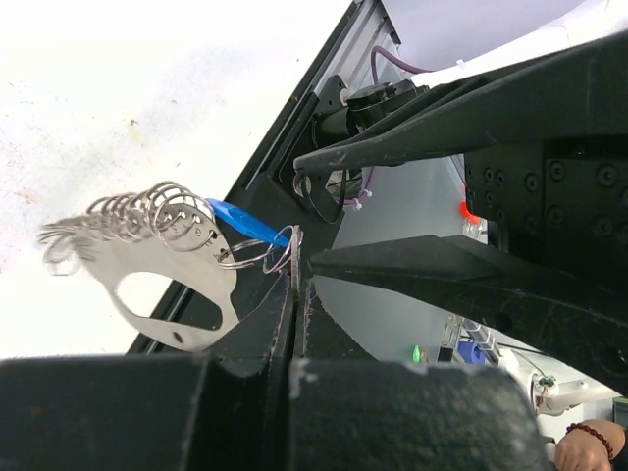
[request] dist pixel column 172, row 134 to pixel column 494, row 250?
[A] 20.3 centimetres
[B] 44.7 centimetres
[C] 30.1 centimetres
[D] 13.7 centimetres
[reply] C
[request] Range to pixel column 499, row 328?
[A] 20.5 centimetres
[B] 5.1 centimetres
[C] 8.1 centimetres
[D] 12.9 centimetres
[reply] D
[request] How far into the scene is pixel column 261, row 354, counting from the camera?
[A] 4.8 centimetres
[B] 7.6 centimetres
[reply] B
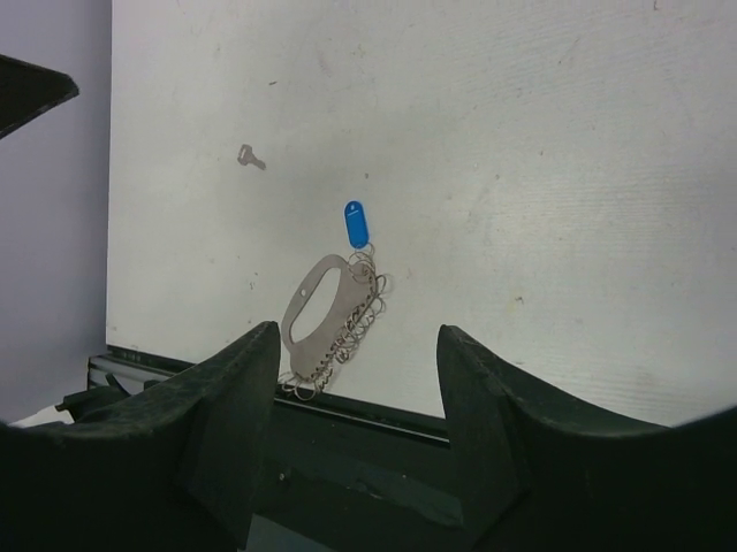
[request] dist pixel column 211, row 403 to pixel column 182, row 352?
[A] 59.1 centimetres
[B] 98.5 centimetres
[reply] A
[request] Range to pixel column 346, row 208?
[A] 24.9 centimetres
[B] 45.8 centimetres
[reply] B
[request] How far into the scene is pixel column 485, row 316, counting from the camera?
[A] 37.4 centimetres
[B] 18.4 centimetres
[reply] A
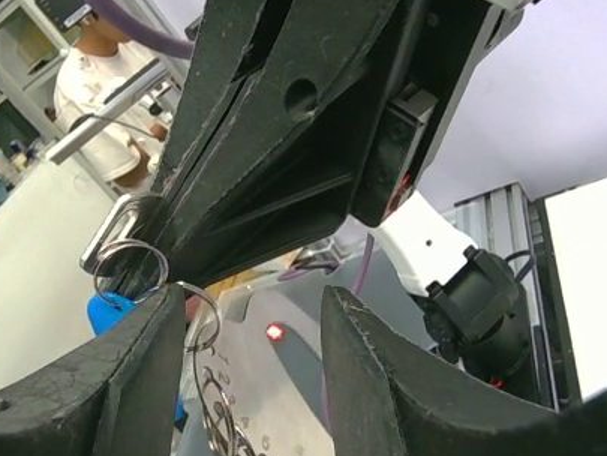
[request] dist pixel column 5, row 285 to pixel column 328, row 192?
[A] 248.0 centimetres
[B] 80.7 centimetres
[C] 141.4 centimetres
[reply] A
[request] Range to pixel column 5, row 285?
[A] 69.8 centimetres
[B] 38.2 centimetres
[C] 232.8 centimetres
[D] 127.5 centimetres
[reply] C
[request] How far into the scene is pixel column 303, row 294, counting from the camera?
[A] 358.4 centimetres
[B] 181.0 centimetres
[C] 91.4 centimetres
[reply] C
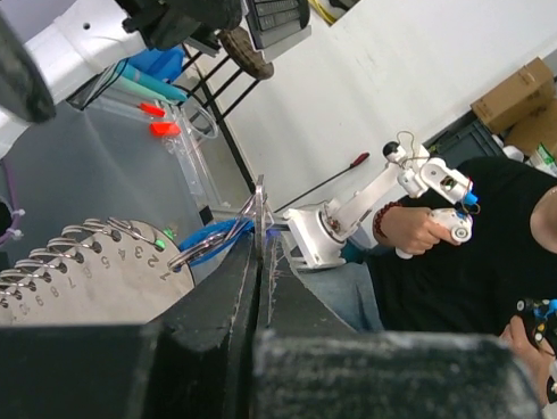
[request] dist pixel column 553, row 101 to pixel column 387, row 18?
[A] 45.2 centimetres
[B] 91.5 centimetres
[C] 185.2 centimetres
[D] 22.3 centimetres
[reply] B
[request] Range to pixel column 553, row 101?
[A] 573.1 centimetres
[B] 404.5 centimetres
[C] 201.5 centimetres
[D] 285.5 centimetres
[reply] C
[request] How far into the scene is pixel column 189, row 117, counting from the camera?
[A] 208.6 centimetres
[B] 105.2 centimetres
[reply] B
